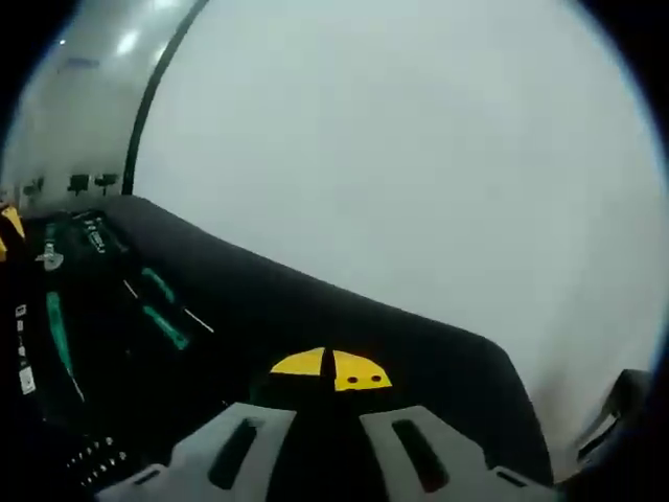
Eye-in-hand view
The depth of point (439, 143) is 261 mm.
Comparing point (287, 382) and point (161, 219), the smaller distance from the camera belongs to point (287, 382).
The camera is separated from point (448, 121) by 248 mm.
